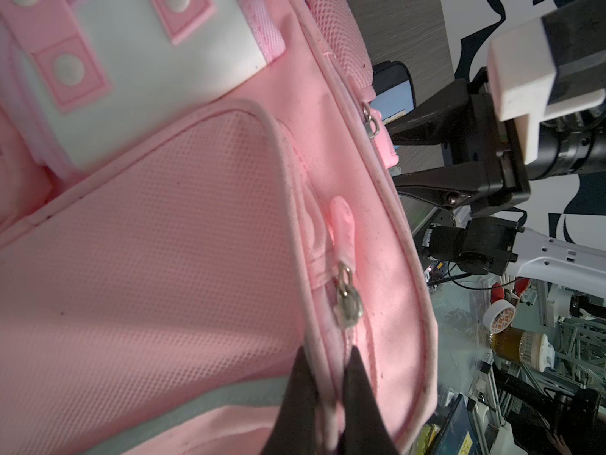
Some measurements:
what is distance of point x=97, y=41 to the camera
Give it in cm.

10.6 cm

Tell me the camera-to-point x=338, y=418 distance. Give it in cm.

6.8 cm

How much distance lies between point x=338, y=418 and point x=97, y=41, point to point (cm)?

15.2 cm

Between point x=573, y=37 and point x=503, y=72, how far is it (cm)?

2.5 cm

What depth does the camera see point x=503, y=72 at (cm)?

10.6 cm

